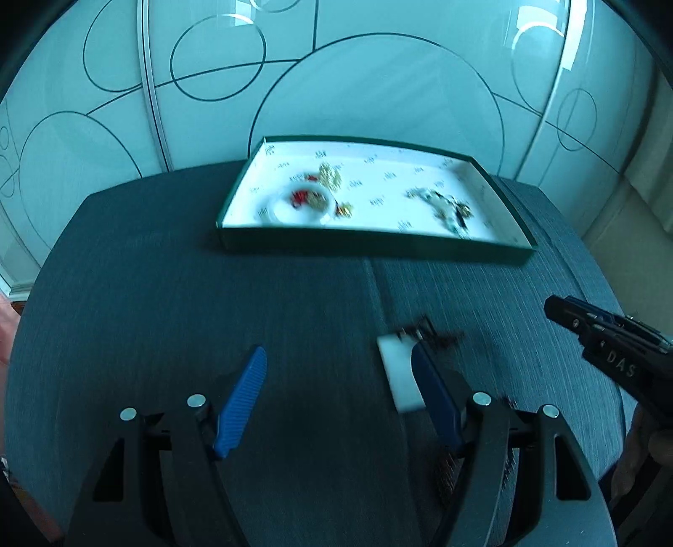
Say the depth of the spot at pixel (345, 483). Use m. 0.121 m
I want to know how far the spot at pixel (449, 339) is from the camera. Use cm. 18.1 cm
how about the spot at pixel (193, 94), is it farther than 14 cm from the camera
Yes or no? yes
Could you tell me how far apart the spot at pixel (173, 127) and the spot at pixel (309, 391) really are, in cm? 43.1 cm
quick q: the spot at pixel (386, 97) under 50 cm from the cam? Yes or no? yes
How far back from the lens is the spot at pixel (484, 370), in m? 0.172 m
